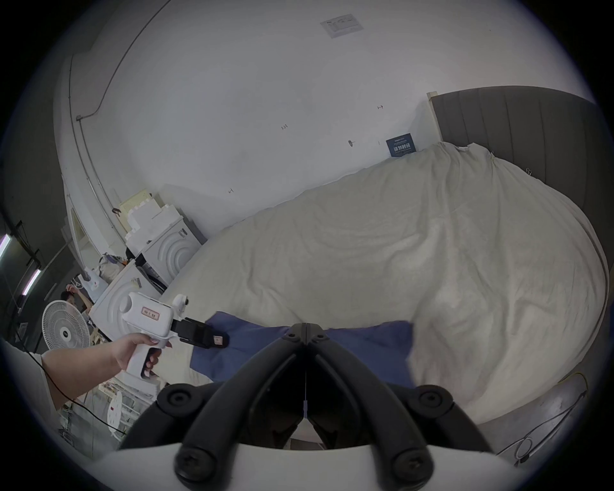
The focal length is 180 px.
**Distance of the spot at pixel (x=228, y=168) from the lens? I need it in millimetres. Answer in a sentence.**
Relative to the camera, the spot at pixel (x=228, y=168) sits at a depth of 1243mm.

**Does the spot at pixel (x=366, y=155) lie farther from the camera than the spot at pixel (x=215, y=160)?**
No

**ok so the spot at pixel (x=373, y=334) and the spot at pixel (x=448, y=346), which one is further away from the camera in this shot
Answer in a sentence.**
Of the spot at pixel (x=373, y=334) and the spot at pixel (x=448, y=346), the one sitting further away is the spot at pixel (x=373, y=334).

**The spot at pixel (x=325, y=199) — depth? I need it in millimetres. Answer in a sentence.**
The z-distance from the camera to the spot at pixel (x=325, y=199) is 857mm.

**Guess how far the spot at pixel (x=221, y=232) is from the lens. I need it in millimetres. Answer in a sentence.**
The spot at pixel (x=221, y=232) lies at roughly 1386mm from the camera.

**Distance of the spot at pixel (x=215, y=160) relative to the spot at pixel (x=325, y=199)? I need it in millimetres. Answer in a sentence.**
The vector from the spot at pixel (x=325, y=199) to the spot at pixel (x=215, y=160) has a length of 994mm.

